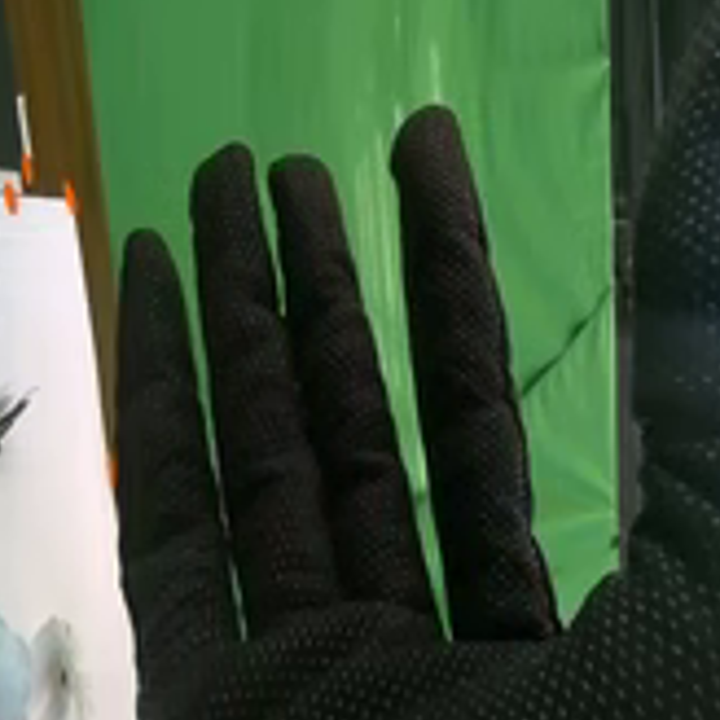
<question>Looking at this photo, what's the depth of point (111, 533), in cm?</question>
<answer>about 44.8 centimeters</answer>
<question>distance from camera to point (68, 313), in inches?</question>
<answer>about 15.9 inches</answer>
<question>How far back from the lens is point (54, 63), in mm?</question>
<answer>about 419 millimeters</answer>
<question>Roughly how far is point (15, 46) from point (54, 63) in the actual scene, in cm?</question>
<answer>about 5.7 centimeters</answer>
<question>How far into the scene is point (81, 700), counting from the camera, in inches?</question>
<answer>about 14.5 inches</answer>
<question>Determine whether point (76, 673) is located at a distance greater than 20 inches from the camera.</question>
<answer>no</answer>
